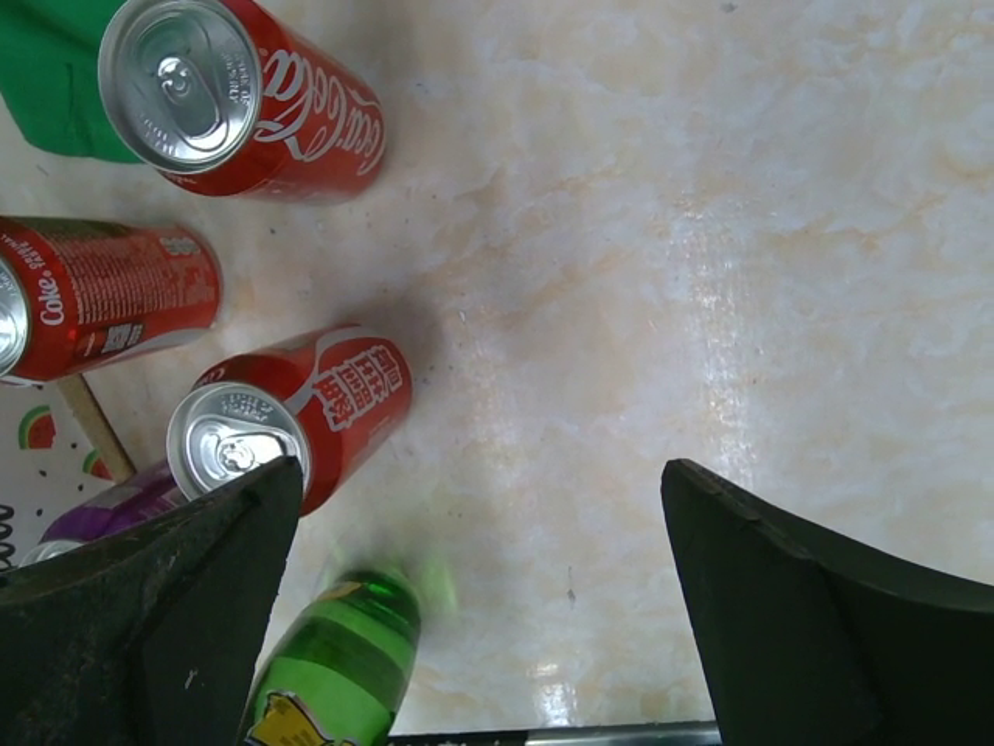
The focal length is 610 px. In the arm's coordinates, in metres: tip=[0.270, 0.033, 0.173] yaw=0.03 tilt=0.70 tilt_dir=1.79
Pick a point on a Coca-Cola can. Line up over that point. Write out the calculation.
Coca-Cola can: pixel (219, 97)
Spot straight below the gripper: (535, 360)
Error right in the image ≈ -0.090 m
Error up in the image ≈ 0.098 m
Image right, in the arm's axes = (cos(yaw), sin(yaw)) = (cos(0.03), sin(0.03)) = (1.000, 0.030)
Image up, in the arm's axes = (-sin(yaw), cos(yaw)) = (-0.030, 1.000)
Move = error right × image right + error up × image up = -0.090 × (1.000, 0.030) + 0.098 × (-0.030, 1.000) = (-0.093, 0.095) m
New position = tip + move = (0.270, 0.033) + (-0.093, 0.095) = (0.177, 0.128) m
Distance to move = √((-0.093)² + 0.095²) = 0.133 m
Lined up before moving (within 0.02 m)? 0.133 ≥ 0.02, so no
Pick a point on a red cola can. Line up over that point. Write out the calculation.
Red cola can: pixel (319, 397)
Spot straight below the gripper: (535, 360)
Error right in the image ≈ -0.069 m
Error up in the image ≈ 0.000 m
Image right, in the arm's axes = (cos(yaw), sin(yaw)) = (cos(0.03), sin(0.03)) = (1.000, 0.030)
Image up, in the arm's axes = (-sin(yaw), cos(yaw)) = (-0.030, 1.000)
Move = error right × image right + error up × image up = -0.069 × (1.000, 0.030) + 0.000 × (-0.030, 1.000) = (-0.069, -0.002) m
New position = tip + move = (0.270, 0.033) + (-0.069, -0.002) = (0.201, 0.031) m
Distance to move = √((-0.069)² + (-0.002)²) = 0.069 m
Lined up before moving (within 0.02 m)? 0.069 ≥ 0.02, so no
